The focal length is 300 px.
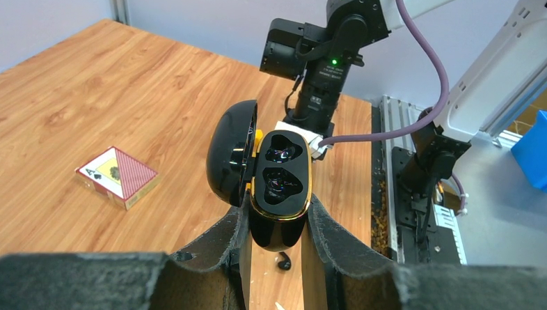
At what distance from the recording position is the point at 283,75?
16.11 inches

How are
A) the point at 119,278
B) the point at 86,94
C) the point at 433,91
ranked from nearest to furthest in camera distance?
the point at 119,278
the point at 86,94
the point at 433,91

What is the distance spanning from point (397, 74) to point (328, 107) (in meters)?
0.433

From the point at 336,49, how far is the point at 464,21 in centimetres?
46.2

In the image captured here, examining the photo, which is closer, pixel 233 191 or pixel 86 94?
pixel 233 191

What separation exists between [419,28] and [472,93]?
335 millimetres

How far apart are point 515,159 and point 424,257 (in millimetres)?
456

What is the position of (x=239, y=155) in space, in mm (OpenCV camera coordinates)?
(-12, 0, 103)

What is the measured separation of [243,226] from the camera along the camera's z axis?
0.101 meters

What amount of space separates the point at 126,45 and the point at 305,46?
1.692 feet

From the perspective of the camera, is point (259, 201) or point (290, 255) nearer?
point (259, 201)

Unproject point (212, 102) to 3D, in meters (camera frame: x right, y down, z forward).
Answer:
(-0.125, -0.109, 0.626)

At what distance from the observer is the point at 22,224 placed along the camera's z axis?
37.8 cm

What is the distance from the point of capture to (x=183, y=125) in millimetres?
560

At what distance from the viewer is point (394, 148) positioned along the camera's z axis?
62.4cm

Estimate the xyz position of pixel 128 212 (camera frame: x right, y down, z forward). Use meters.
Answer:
(-0.201, 0.080, 0.418)

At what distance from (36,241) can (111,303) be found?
0.442m

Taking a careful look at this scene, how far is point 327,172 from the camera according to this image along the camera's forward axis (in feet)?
1.808

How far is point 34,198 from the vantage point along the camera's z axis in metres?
0.405

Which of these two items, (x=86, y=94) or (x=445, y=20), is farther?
(x=445, y=20)

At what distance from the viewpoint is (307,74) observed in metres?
0.407

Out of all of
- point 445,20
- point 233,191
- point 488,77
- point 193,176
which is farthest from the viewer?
point 445,20

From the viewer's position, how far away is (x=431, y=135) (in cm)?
46.2
